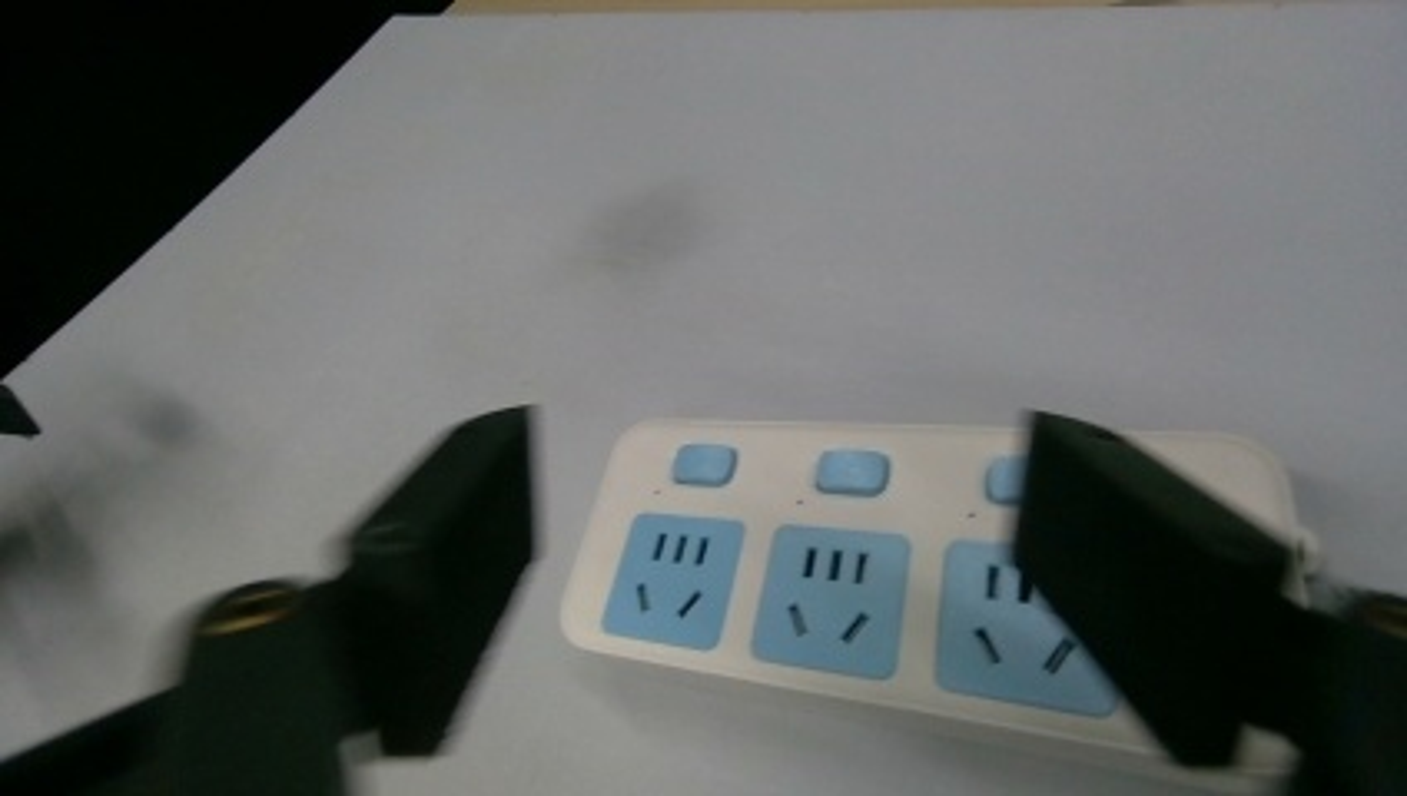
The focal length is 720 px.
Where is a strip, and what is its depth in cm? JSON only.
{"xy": [930, 575], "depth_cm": 16.3}
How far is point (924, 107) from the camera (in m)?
0.29
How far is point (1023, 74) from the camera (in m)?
0.28
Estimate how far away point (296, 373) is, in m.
0.36
